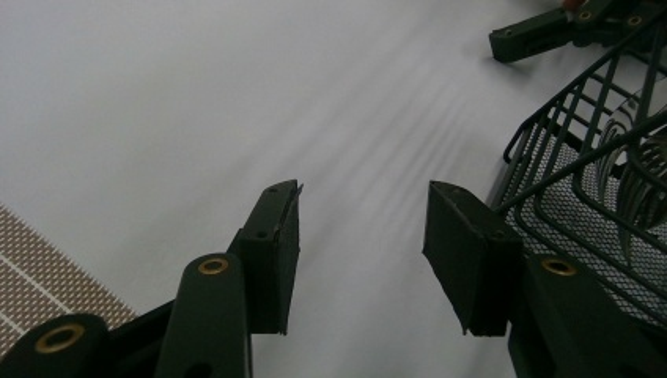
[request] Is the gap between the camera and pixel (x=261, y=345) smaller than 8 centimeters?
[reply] no
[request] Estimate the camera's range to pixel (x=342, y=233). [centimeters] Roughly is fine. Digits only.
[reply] 16
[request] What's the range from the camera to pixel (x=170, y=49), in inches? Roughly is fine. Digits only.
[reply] 7
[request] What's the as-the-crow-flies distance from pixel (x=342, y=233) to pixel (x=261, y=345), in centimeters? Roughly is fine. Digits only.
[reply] 6
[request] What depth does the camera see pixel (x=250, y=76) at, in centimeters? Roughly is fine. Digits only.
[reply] 18
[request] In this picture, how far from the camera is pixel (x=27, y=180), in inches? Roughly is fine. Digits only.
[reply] 5
